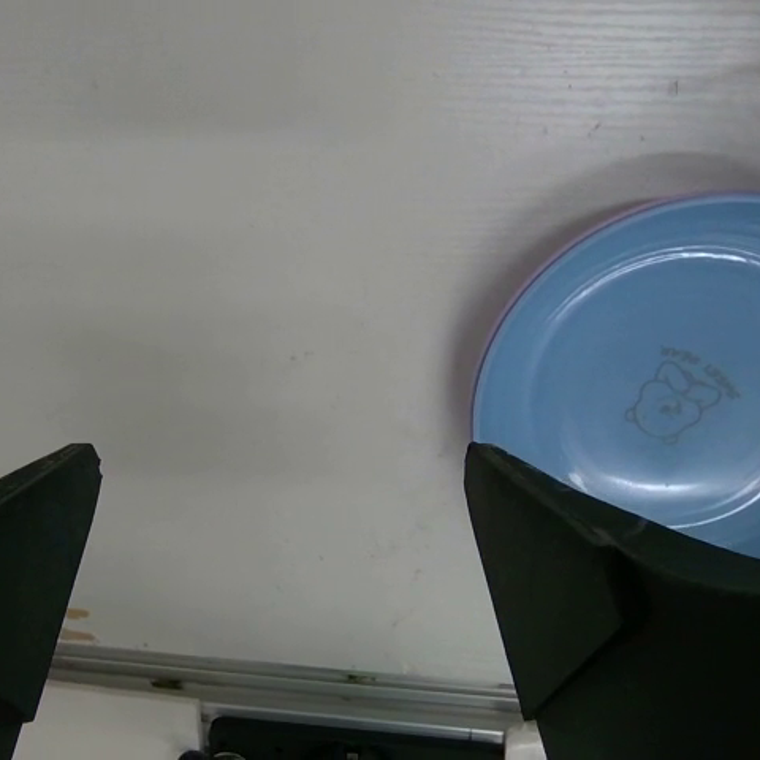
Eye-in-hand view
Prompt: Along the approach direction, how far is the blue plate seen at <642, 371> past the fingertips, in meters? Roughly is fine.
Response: Approx. 0.11 meters.

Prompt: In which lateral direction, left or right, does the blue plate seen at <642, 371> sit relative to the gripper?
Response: Right.

